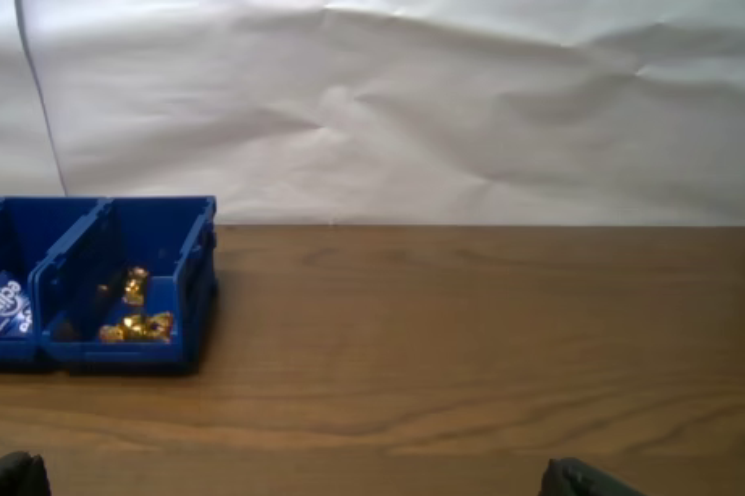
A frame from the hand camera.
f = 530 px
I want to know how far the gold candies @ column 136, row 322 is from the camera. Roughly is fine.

~16 in.

